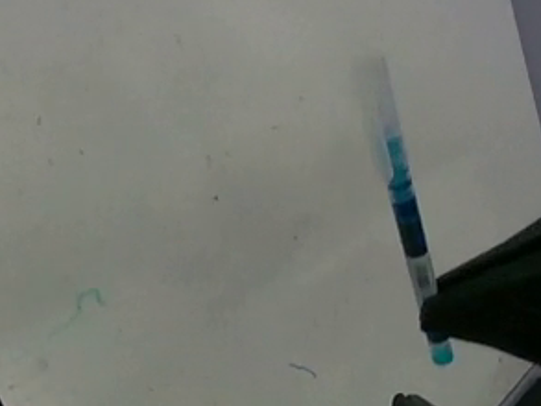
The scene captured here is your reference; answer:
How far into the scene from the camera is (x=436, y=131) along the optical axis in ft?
1.906

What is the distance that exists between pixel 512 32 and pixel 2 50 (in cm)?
55.2

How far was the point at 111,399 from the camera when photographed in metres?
0.319

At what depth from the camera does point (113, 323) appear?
327mm

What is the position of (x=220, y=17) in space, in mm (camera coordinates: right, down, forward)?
(-28, -103, 416)

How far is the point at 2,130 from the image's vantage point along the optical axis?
30.3 centimetres

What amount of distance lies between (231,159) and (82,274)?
0.389 feet

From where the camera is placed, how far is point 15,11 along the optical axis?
1.044 feet

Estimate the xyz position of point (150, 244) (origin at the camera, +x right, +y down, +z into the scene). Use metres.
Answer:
(-0.059, 0.021, 0.351)

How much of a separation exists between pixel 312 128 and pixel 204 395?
0.615 feet

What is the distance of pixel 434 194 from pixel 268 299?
8.31 inches

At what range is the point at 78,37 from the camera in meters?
0.341

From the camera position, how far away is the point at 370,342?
0.472m

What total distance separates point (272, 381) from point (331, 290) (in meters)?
0.079

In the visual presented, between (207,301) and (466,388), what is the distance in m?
0.280

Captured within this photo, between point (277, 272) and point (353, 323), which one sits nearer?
point (277, 272)

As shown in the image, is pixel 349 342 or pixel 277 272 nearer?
pixel 277 272

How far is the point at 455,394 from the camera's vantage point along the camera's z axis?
0.545m

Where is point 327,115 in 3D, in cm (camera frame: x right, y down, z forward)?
(3.6, -5.6, 47.6)

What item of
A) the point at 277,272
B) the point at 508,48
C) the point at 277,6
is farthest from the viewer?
the point at 508,48

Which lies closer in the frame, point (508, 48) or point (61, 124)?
point (61, 124)

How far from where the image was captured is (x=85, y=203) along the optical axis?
12.90 inches

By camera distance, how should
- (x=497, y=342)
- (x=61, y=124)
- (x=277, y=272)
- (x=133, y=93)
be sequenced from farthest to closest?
1. (x=277, y=272)
2. (x=133, y=93)
3. (x=61, y=124)
4. (x=497, y=342)
